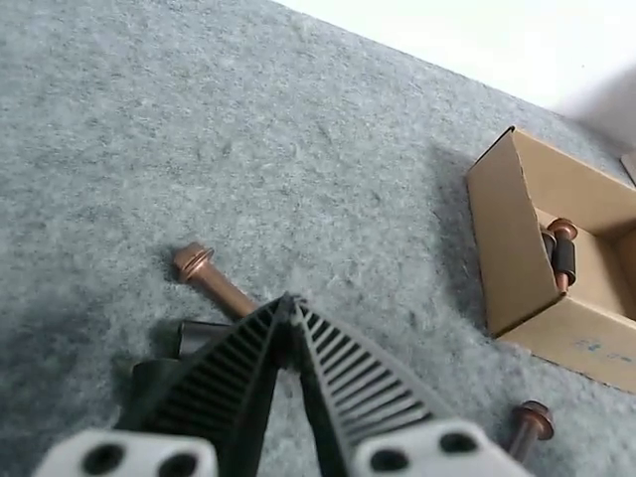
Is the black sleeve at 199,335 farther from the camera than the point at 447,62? no
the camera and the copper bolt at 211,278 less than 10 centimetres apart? no
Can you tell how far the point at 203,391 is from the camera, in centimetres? around 9.1 centimetres
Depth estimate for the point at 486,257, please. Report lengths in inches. around 11.2 inches
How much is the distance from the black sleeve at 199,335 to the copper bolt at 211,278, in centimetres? around 3.0 centimetres
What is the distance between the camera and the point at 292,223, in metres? around 0.240 metres
